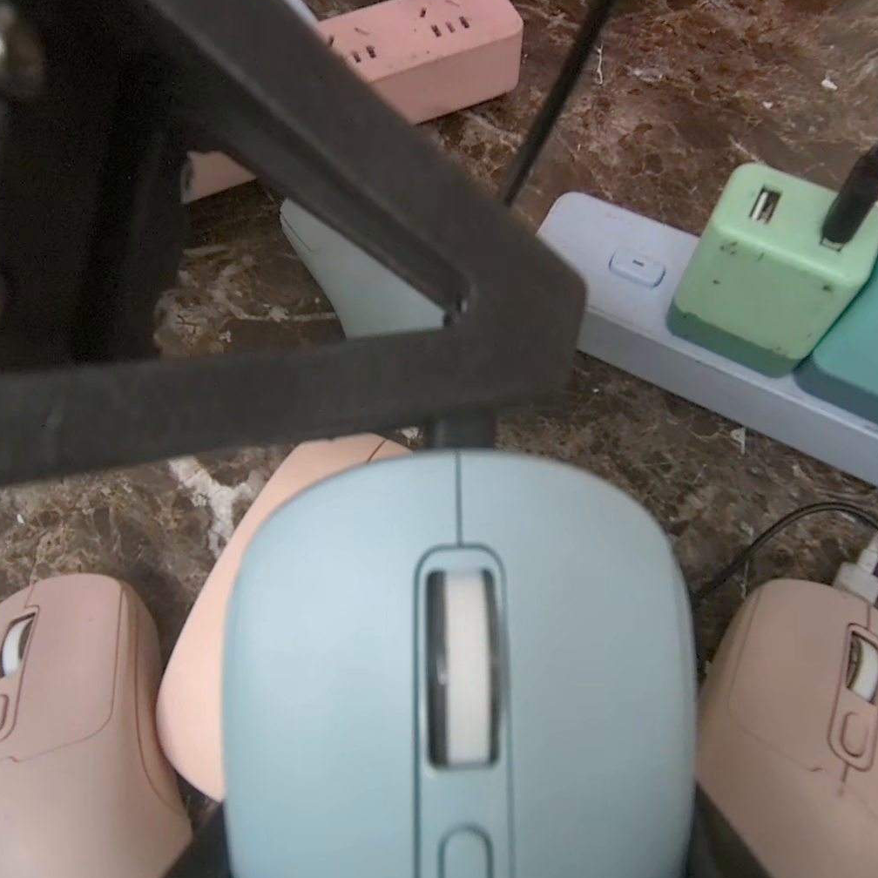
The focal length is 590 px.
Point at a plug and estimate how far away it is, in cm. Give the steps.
Position in the image: (770, 281)
Opposite edges: (701, 237), (848, 303)
Size in pixels = √((848 - 701)² + (303 - 237)²) = 161 px
Physical size ≈ 3.9 cm
Depth = focal length · physical size / size in pixels = 590 · 3.9 / 161 = 14.3 cm
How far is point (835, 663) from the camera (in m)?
0.153
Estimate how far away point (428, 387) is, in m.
0.071
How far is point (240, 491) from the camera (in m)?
0.211
